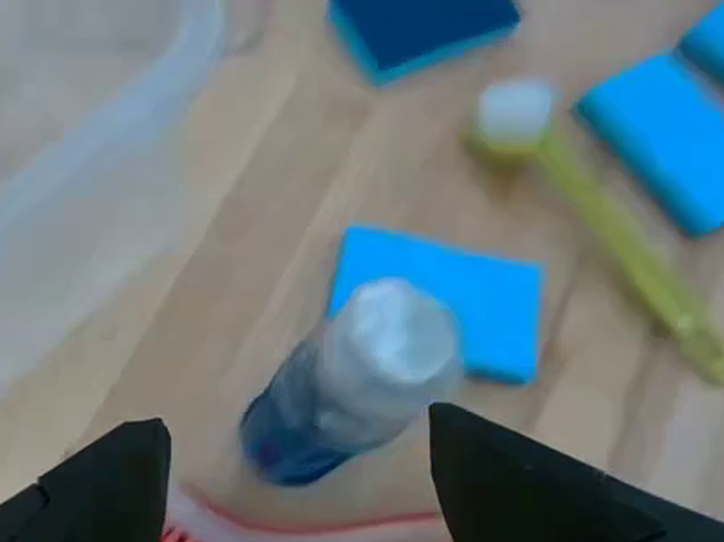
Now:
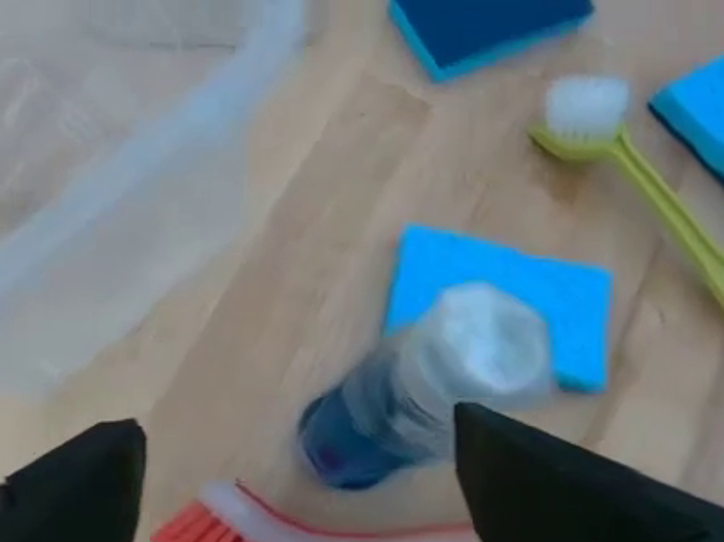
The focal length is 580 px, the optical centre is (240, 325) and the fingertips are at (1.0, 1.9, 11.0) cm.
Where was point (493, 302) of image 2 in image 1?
[405, 296]
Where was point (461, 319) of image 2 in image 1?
[374, 314]
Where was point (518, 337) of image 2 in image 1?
[428, 330]
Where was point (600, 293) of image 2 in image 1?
[530, 288]
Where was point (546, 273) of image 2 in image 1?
[479, 269]
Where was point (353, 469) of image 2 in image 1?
[292, 466]
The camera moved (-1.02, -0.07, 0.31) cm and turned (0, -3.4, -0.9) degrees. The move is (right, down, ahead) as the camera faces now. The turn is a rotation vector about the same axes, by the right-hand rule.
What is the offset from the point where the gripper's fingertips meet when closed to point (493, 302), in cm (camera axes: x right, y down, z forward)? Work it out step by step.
Same point in image 1: (405, 296)
Lens distortion: small
Without the rotation = (405, 296) rotated by (0, 3.4, 0.9) degrees = (443, 298)
Parallax in x = 443 − 493 = -50 px
Pixels from centre = 443 − 240 = 203 px
Depth = (focal length × move right − pixels from centre × move ahead) ÷ parallax = (580 × (-1.02) − 203 × 0.31) ÷ (-50) = (-591.6 − 62.93) ÷ (-50) = -654.53 ÷ (-50) = 13.1 cm
Right of the camera = (x − centre x) × depth ÷ focal length = (493 − 240) × 13.1 ÷ 580 = 5.7 cm
Down from the camera = (y − centre y) × depth ÷ focal length = (302 − 325) × 13.1 ÷ 580 = -0.5 cm
Offset = (right, down, depth) − fingertips = (5.7, -0.5, 13.1) − (1.0, 1.9, 11.0) = (4.7, -2.4, 2.1) cm
Would closing now pinch that exact spot? no
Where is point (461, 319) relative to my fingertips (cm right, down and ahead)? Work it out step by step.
Same point in image 1: (374, 314)
Lens distortion: small
Without the rotation = (374, 314) rotated by (0, 3.4, 0.9) degrees = (411, 316)
Parallax in x = 411 − 461 = -50 px
Pixels from centre = 411 − 240 = 171 px
Depth = (focal length × move right − pixels from centre × move ahead) ÷ parallax = (580 × (-1.02) − 171 × 0.31) ÷ (-50) = (-591.6 − 53.01) ÷ (-50) = -644.61 ÷ (-50) = 12.9 cm
Right of the camera = (x − centre x) × depth ÷ focal length = (461 − 240) × 12.9 ÷ 580 = 4.9 cm
Down from the camera = (y − centre y) × depth ÷ focal length = (319 − 325) × 12.9 ÷ 580 = -0.1 cm
Offset = (right, down, depth) − fingertips = (4.9, -0.1, 12.9) − (1.0, 1.9, 11.0) = (3.9, -2.0, 1.9) cm
Would closing now pinch that exact spot? no
